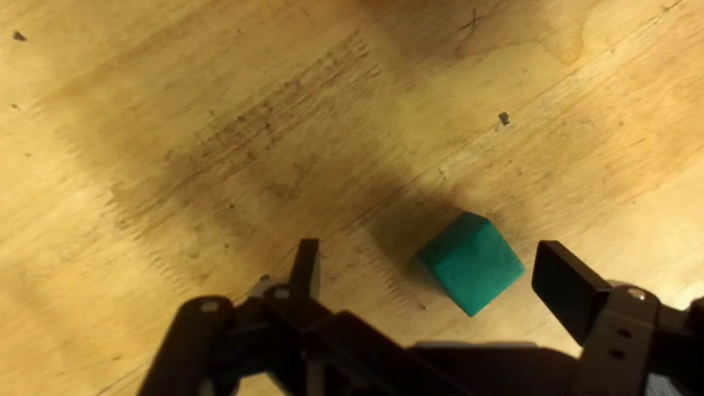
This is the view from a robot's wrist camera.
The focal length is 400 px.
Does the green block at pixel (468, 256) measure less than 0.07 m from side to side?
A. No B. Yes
B. Yes

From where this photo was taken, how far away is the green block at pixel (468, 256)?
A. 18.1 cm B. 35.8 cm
A. 18.1 cm

